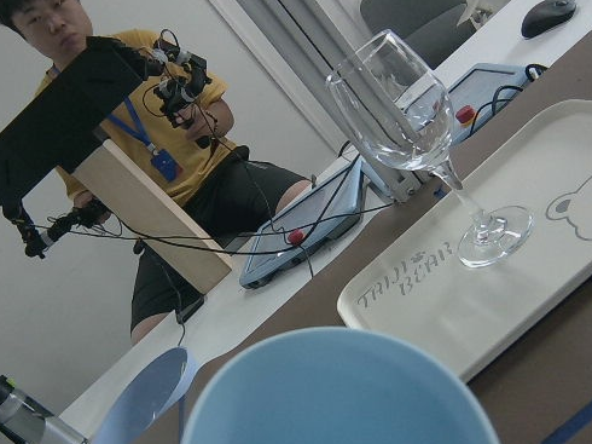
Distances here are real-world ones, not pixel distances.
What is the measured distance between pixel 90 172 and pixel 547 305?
3.412 feet

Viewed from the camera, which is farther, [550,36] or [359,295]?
[550,36]

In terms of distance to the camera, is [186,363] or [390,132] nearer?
[390,132]

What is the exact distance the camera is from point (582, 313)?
360 mm

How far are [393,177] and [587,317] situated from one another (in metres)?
0.324

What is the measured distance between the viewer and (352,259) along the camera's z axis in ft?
2.144

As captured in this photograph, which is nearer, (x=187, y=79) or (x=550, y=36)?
(x=550, y=36)

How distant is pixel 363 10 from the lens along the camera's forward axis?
2.394 m

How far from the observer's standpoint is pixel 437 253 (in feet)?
1.746

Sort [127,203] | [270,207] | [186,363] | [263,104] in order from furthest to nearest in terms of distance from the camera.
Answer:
[263,104], [270,207], [127,203], [186,363]

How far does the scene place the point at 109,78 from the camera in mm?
1154

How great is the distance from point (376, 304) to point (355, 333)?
12.38 inches

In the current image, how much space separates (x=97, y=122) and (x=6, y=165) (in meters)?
0.206

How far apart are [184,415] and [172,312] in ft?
2.483

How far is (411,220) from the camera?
0.618 metres

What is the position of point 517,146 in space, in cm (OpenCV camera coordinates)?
(22.4, -7.5, 57.2)

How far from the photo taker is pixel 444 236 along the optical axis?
54.6 cm

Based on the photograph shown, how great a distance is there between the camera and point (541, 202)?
0.480 metres

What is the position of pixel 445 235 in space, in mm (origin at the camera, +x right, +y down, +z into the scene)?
(145, 13, 546)

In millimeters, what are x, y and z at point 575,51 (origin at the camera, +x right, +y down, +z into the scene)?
(322, -196, 656)

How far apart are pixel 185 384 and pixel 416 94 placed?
0.522 meters

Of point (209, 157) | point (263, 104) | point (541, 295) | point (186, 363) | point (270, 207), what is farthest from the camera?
point (263, 104)

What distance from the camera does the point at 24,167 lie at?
3.856 feet
